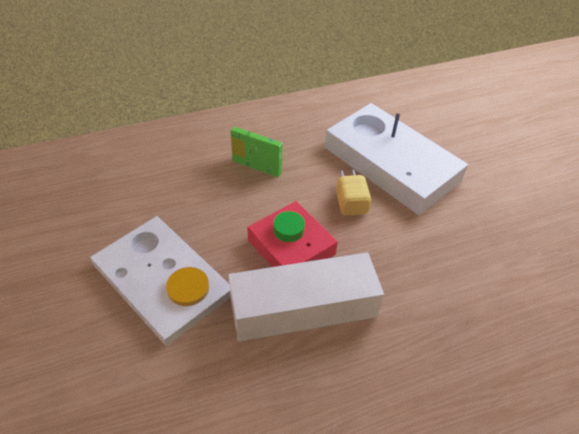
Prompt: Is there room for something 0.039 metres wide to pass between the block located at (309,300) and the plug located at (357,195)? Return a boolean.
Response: true

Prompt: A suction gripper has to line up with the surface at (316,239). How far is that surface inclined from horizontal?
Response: 0°

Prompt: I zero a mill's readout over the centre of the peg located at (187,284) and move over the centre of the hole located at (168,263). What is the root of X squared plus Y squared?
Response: 0.034 metres

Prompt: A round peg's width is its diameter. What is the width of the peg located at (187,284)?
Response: 0.038 metres

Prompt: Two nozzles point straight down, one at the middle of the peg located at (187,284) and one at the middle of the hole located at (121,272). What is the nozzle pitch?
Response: 0.065 metres

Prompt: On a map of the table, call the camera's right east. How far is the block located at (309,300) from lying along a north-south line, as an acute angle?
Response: 76°

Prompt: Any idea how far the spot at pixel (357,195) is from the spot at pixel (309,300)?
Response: 0.143 metres

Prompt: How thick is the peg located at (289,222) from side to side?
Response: 0.030 metres

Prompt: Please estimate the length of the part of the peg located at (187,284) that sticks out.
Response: 0.007 metres

